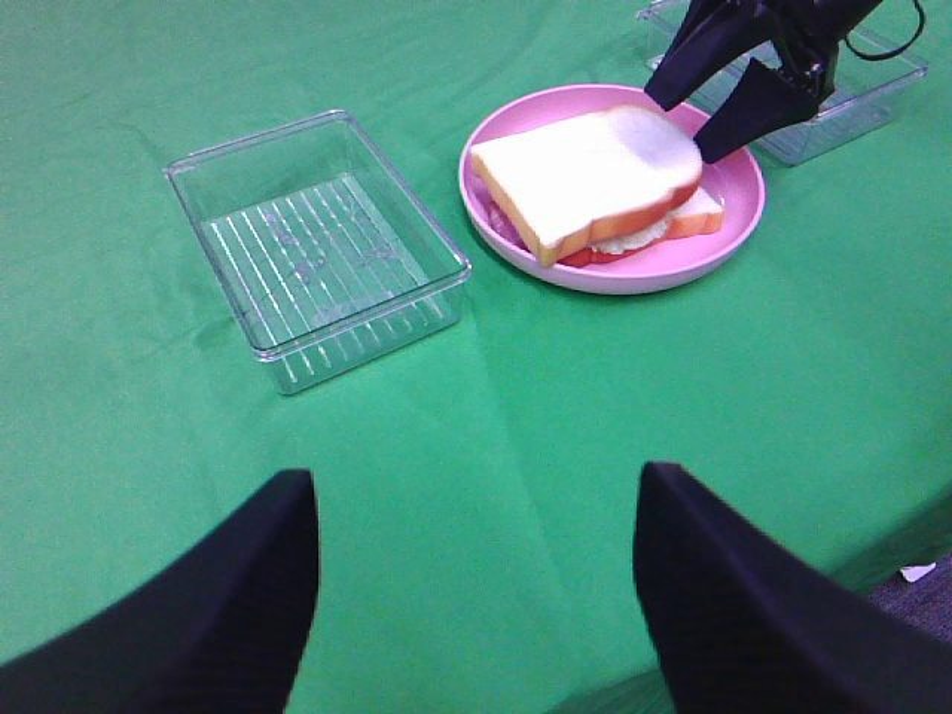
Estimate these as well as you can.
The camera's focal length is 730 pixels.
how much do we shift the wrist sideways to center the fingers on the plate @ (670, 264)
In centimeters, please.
13.6 cm to the right.

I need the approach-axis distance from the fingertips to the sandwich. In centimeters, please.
37.9 cm.

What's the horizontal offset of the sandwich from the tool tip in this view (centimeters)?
8.4 cm to the right.

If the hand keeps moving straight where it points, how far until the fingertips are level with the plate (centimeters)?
36.8 cm.

